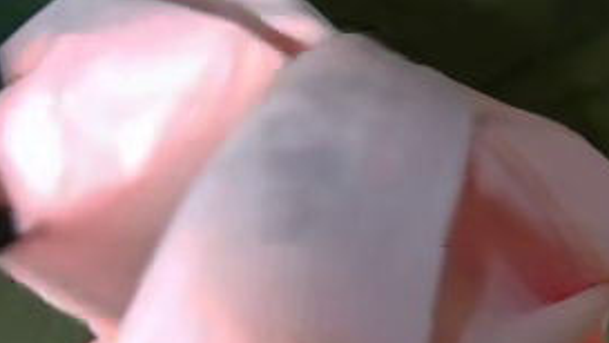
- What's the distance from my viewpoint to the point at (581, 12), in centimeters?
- approximately 29.9 cm
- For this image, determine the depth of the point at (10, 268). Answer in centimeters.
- approximately 35.0 cm
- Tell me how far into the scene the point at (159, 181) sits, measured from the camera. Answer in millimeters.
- approximately 315 mm
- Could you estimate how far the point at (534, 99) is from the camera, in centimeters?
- approximately 30.0 cm
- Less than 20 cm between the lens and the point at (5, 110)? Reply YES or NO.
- NO
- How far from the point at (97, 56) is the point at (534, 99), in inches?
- approximately 7.3 in
